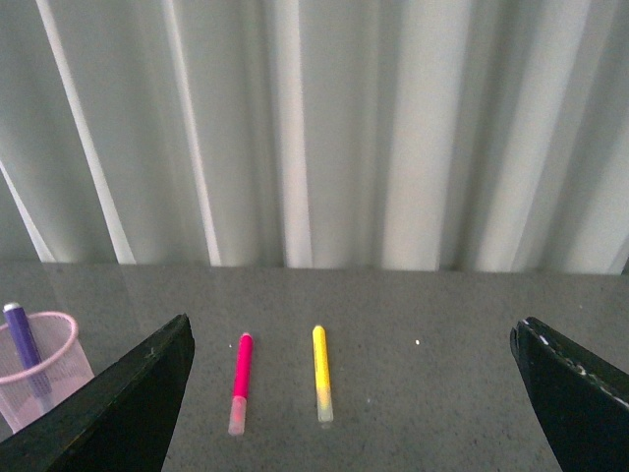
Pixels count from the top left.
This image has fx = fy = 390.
- How big is the sideways gap from the hand to the pink pen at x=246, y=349, and which way? [meters] Round it.
- Left by 0.09 m.
- Determine the axial distance between the fingertips and the pink pen. [meters] Round it.
- 0.27 m.
- by how far is the pink pen above or below the gripper axis in the wrist cam image
[meters] Round it.
- Down by 0.28 m.
